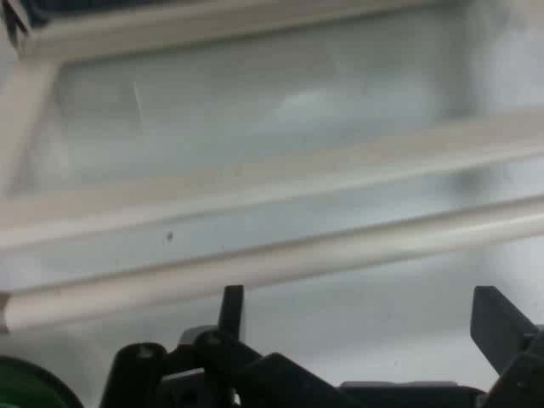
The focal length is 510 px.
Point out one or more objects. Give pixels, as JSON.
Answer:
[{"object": "handle bar", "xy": [280, 259]}]

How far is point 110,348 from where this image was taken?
36.9 cm

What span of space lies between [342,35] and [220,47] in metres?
0.090

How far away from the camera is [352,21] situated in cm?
38.2

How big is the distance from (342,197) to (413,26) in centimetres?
13.6

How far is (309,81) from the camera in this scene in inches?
14.77

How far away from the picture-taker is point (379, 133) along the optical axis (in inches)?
14.40

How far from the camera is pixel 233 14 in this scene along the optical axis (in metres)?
0.351

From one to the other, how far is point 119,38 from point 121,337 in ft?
0.683

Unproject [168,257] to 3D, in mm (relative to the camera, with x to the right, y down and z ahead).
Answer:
(-74, 39, 368)

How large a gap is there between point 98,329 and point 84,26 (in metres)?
0.210

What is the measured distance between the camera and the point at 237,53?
0.379 m

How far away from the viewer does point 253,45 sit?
0.380 m

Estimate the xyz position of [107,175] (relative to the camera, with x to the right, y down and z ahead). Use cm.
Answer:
(-11.6, -2.0, 36.4)

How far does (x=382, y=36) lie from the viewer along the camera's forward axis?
1.244 ft
